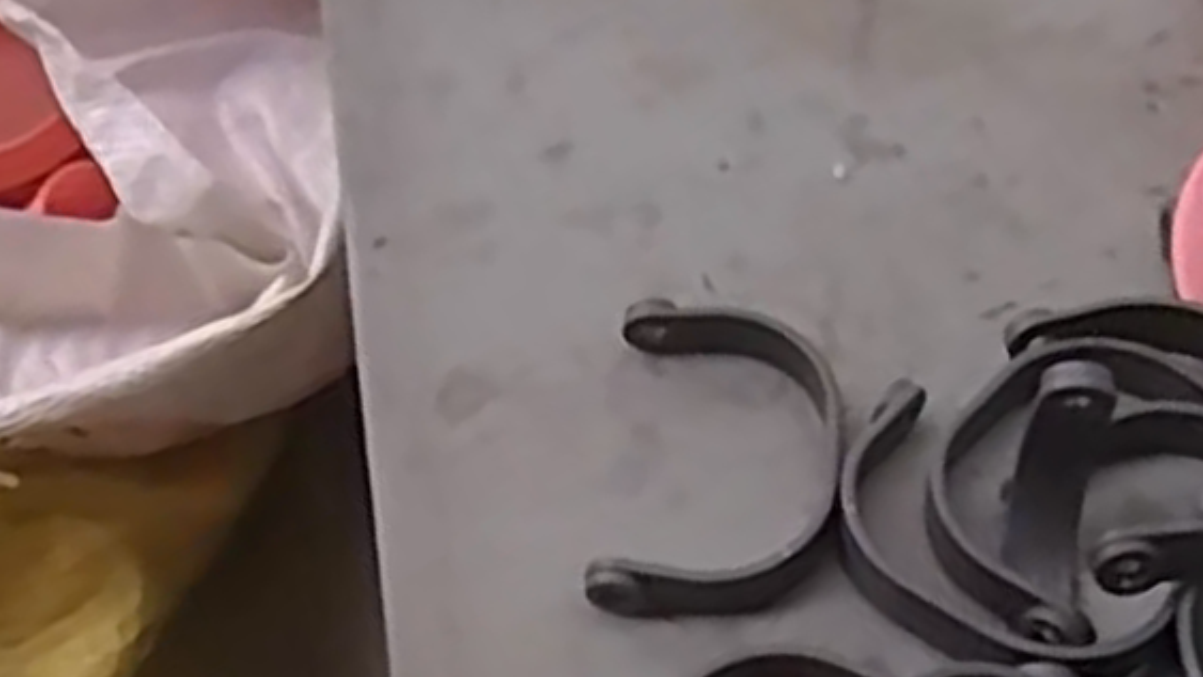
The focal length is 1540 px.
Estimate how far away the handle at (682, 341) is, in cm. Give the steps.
Edge pixels: (714, 306), (714, 616)
Real size ≈ 6.8 cm
Size in pixels = 616 - 306 = 310 px
Depth = focal length * real size / size in pixels = 1540 * 6.8 / 310 = 33.8 cm
